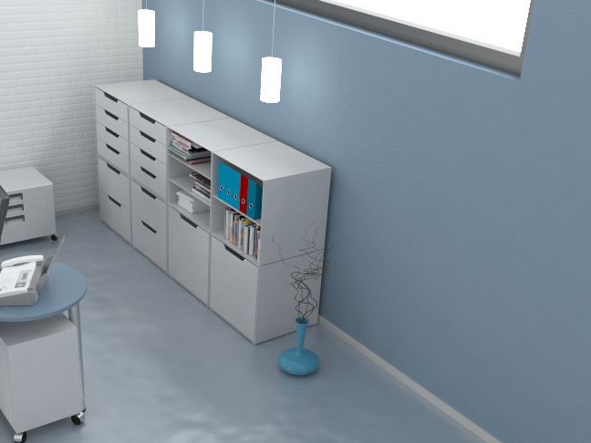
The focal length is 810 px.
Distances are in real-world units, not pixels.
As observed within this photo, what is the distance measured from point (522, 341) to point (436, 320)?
0.62 metres

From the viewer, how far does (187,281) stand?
230 inches

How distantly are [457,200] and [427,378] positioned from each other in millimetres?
1165

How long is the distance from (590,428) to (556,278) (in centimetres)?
77

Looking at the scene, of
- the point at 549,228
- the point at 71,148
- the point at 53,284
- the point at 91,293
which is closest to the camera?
the point at 549,228

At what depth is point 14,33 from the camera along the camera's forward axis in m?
6.20

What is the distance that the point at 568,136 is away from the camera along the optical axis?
3.71m

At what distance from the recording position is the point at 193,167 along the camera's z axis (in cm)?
548

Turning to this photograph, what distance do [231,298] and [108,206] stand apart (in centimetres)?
181

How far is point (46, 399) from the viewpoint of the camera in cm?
425

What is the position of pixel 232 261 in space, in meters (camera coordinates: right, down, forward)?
(-0.41, 0.26, 5.29)

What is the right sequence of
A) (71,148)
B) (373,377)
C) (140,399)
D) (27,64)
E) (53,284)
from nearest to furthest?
(53,284) < (140,399) < (373,377) < (27,64) < (71,148)

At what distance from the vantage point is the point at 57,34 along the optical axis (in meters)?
6.39

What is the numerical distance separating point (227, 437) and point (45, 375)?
40.0 inches

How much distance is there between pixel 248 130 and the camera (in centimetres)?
567

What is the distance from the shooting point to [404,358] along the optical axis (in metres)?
4.94

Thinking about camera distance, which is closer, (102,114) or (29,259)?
(29,259)

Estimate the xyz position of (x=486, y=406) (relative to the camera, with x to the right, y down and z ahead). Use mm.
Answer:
(1072, 1042, 4455)

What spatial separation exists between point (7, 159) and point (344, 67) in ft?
10.0

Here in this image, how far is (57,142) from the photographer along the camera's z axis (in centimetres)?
671

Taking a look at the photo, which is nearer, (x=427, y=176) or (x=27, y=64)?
(x=427, y=176)

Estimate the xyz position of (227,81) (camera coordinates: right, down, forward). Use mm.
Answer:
(-488, -1009, 5934)

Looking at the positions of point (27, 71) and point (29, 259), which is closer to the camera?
point (29, 259)
